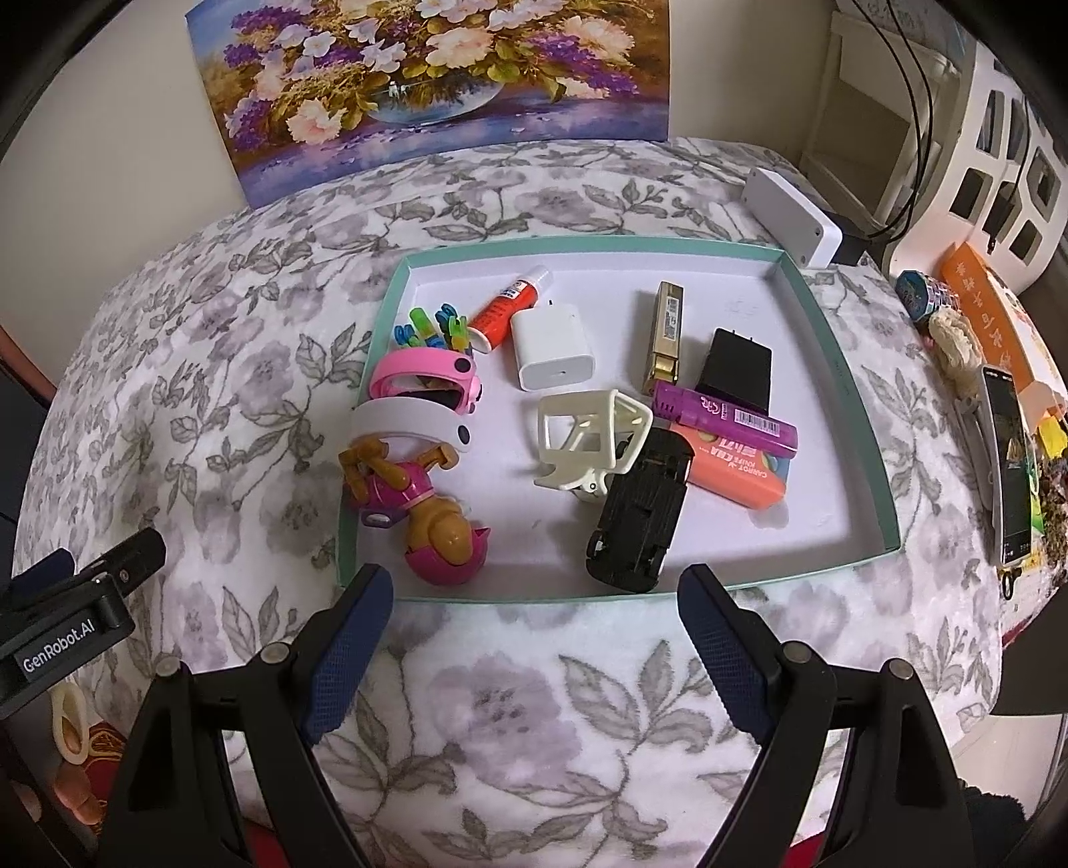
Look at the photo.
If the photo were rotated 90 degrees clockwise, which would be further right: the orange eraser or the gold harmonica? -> The gold harmonica
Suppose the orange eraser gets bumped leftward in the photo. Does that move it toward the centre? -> Yes
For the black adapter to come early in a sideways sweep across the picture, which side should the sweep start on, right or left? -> Right
